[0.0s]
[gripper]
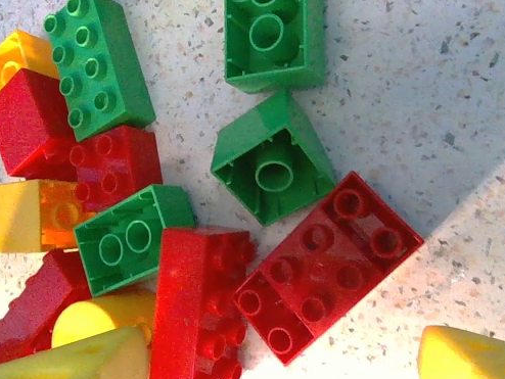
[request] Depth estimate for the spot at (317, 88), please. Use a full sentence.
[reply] The camera's distance to the spot at (317, 88) comes out to 0.153 m.
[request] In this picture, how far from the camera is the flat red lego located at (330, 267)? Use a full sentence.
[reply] The depth at the flat red lego located at (330, 267) is 0.127 m.
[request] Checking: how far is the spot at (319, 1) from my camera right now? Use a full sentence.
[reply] The range from the camera to the spot at (319, 1) is 0.145 m.
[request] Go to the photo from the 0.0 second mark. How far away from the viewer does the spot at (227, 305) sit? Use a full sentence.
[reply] The spot at (227, 305) appears at a camera distance of 0.142 m.
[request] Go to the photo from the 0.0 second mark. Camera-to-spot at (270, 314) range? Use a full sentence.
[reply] Relative to the camera, the spot at (270, 314) sits at a depth of 0.138 m.
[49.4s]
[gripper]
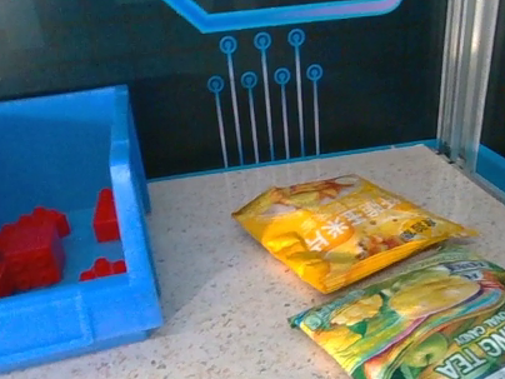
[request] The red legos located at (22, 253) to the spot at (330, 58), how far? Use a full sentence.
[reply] In the real scene, the red legos located at (22, 253) and the spot at (330, 58) are separated by 0.371 m, point to point.
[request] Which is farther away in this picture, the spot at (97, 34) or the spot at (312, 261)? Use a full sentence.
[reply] Checking the spot at (97, 34) against the spot at (312, 261), the farther from the camera turns out to be the spot at (97, 34).
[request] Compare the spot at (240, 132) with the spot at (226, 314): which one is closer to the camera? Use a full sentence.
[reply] From the camera's viewpoint, the closer of the spot at (240, 132) and the spot at (226, 314) is the spot at (226, 314).
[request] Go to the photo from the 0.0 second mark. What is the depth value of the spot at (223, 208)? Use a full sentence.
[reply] In camera coordinates, the spot at (223, 208) has a depth of 0.169 m.
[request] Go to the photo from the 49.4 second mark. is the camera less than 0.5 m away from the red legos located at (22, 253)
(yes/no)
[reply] Yes.
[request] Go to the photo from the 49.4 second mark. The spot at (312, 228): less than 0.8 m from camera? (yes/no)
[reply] Yes.
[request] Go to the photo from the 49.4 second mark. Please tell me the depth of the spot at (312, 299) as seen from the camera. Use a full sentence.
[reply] The camera sees the spot at (312, 299) at a depth of 0.326 m.
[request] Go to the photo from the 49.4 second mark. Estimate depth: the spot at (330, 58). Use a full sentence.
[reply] The depth of the spot at (330, 58) is 0.549 m.
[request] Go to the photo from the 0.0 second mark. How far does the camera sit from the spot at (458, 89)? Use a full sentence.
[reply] The z-distance from the camera to the spot at (458, 89) is 0.130 m.
